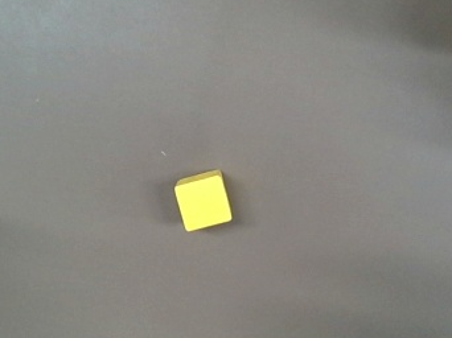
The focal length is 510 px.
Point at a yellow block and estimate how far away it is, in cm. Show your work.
Location: (202, 197)
Endpoints: (196, 175), (209, 225)
Size in the image = sqrt((209 - 196)^2 + (225 - 175)^2) = 52 px
True size: about 5.3 cm
Depth = focal length * true size / size in the image = 510 * 5.3 / 52 = 52.0 cm
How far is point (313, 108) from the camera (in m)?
0.558
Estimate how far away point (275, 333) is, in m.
0.598
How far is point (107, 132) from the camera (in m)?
0.566
